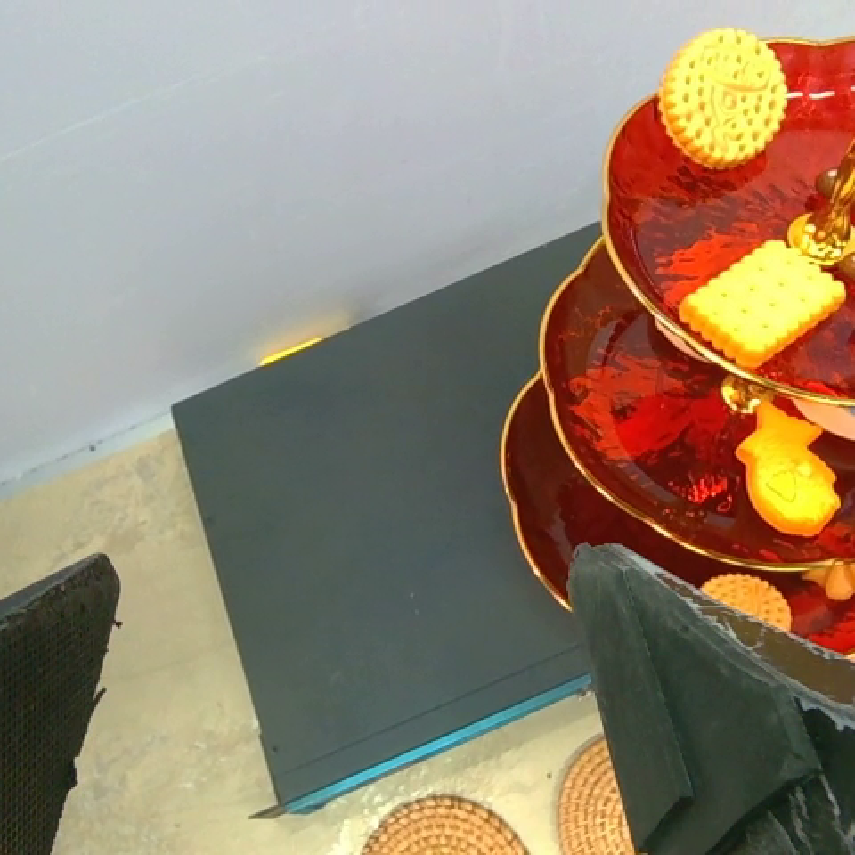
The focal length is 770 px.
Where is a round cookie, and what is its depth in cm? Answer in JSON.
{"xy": [722, 89], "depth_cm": 27.6}
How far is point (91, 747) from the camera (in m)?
0.50
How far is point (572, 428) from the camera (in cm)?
33.9
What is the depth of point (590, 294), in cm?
37.0
